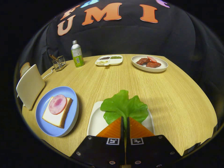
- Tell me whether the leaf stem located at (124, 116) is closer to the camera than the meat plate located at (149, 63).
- Yes.
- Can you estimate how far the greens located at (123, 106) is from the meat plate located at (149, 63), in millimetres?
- approx 313 millimetres
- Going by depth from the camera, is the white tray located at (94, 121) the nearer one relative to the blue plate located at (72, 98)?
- Yes.
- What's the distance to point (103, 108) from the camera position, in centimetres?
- Roughly 16.7 centimetres.
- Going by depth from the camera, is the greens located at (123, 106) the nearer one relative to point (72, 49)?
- Yes.
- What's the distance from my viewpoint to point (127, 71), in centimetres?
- About 33.2 centimetres from the camera.
